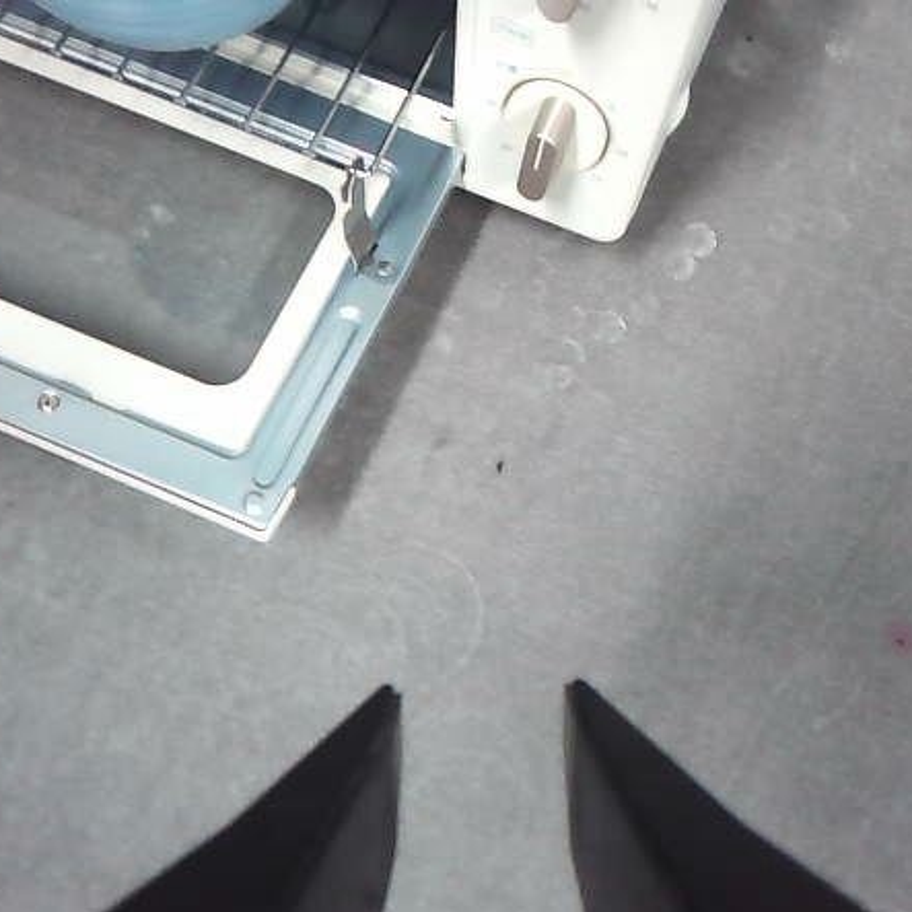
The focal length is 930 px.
From the lens, the blue bowl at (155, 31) is about 29 centimeters away.
The displacement from the fingertips to the oven in the end-effector frame is 14 centimeters to the left, 2 centimeters up and 27 centimeters forward.
To center the blue bowl on the tool axis, the gripper moves 10 centimeters to the left and 10 centimeters up.
